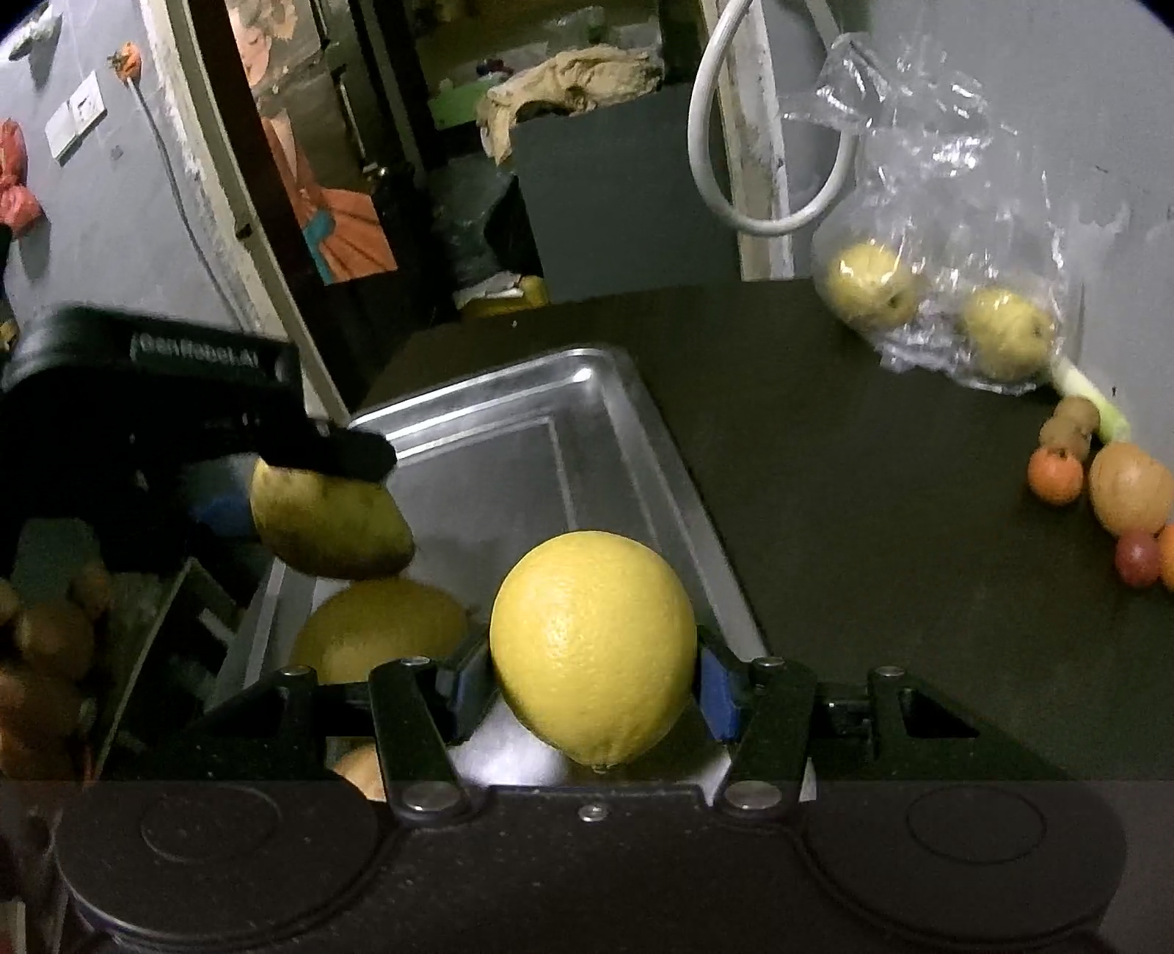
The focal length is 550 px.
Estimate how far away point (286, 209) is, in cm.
68.9
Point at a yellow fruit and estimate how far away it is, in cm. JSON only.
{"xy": [593, 634], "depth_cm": 11.0}
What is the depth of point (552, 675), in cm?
11.0
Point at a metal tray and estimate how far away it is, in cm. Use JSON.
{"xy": [519, 455], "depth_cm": 29.0}
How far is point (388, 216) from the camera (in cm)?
127.2
